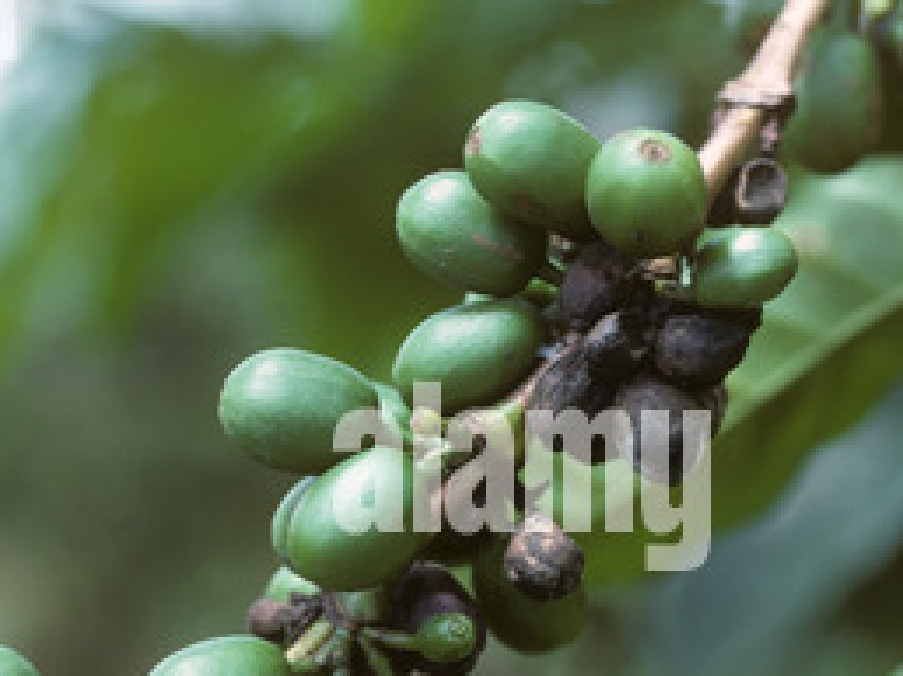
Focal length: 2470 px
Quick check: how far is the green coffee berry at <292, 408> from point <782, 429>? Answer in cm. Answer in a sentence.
As the crow flies, the green coffee berry at <292, 408> to point <782, 429> is 11.3 cm.

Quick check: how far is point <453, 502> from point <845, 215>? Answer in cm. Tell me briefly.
As the crow flies, point <453, 502> to point <845, 215> is 12.0 cm.

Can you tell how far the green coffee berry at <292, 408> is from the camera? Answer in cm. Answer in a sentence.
Seen from the camera, the green coffee berry at <292, 408> lies at a depth of 22.3 cm.

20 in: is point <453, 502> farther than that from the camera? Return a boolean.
False

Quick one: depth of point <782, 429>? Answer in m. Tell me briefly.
Point <782, 429> sits 0.321 m from the camera.

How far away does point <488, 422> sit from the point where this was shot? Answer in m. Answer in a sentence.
Relative to the camera, point <488, 422> sits at a depth of 0.222 m.

